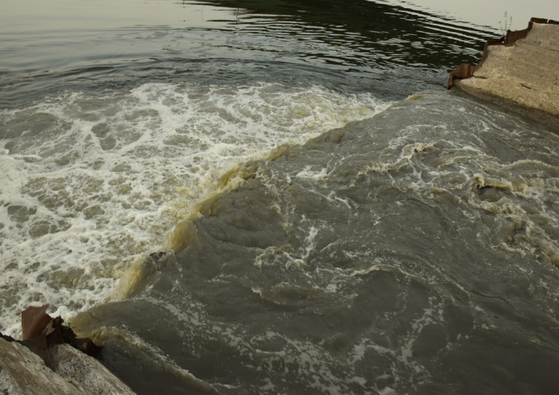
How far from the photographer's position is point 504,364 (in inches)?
128

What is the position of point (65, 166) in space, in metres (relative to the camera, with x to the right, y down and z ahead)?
(-3.69, -0.53, 6.48)

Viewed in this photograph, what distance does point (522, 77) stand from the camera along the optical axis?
8867mm

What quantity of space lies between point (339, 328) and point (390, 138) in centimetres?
459

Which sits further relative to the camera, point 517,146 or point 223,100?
point 223,100

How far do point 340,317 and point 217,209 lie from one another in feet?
7.62

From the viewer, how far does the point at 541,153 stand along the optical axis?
6.90 metres

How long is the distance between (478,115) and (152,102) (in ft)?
24.9

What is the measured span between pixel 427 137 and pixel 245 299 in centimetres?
518

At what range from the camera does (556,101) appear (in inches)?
324

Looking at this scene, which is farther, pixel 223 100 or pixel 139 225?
pixel 223 100

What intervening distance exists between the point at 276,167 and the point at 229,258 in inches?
92.3

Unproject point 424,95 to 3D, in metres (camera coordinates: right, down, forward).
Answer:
(3.86, -2.73, 10.02)

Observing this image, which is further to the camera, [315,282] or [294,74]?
[294,74]

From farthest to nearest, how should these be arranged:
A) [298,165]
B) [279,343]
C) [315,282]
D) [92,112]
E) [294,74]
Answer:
[294,74]
[92,112]
[298,165]
[315,282]
[279,343]

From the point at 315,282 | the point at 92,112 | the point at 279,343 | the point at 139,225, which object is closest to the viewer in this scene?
the point at 279,343

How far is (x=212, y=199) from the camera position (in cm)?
543

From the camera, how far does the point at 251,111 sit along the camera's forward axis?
8.96 m

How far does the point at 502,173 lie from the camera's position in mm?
6145

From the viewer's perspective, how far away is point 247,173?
605 centimetres

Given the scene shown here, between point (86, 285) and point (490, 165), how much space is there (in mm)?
6301

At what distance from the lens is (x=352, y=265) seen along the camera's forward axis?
4.22 metres

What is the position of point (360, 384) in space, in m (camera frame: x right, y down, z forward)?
(0.65, 1.51, 3.04)
